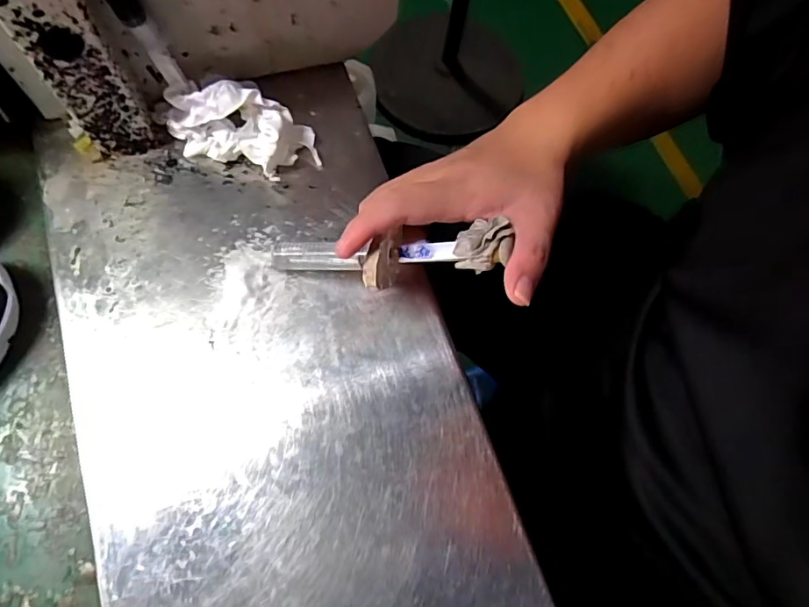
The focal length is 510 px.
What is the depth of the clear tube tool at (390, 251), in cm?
28.8
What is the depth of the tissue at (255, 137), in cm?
35.9
